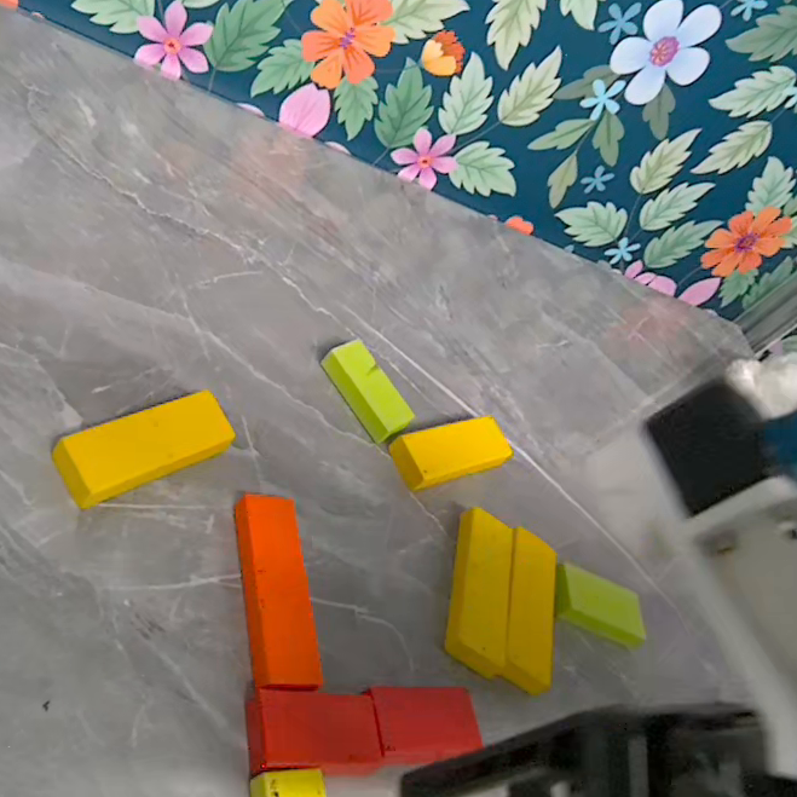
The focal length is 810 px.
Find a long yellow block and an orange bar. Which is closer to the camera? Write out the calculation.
Long yellow block: at (485, 538), depth ≈ 47.3 cm
Orange bar: at (283, 639), depth ≈ 36.9 cm
Comparison: 36.9 < 47.3
Closer to the camera: orange bar
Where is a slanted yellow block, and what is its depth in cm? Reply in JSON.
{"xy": [444, 452], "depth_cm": 49.9}
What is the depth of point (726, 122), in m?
0.73
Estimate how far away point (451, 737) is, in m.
0.38
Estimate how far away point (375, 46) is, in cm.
64.7
